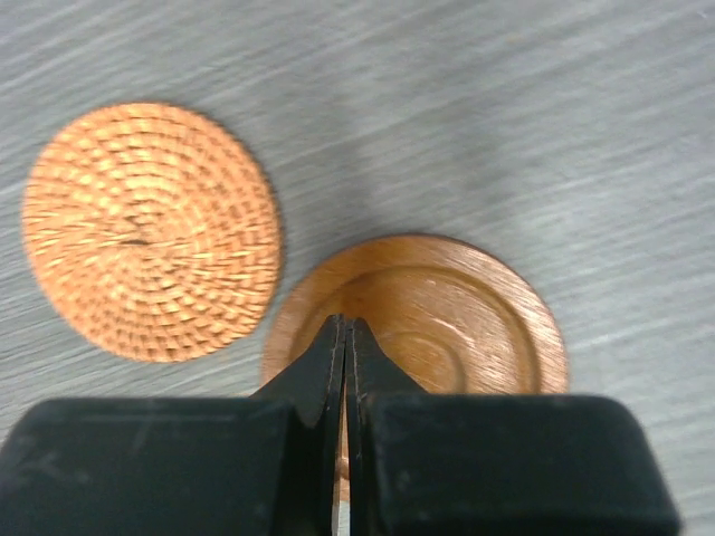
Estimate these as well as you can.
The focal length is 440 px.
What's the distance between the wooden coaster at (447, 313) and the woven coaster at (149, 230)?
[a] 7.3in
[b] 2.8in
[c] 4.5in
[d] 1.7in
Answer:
c
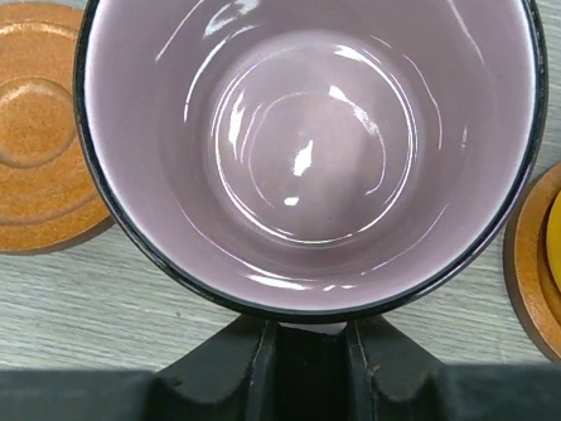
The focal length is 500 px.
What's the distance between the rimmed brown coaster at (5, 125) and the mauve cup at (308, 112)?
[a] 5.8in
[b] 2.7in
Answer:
a
